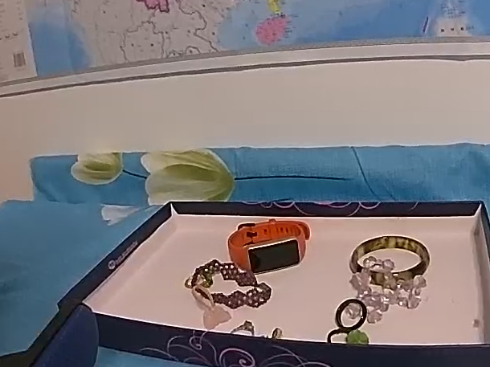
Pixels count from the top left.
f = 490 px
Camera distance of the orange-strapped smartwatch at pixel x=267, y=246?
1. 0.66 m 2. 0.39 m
2
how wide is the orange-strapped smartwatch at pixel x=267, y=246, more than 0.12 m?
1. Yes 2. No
2
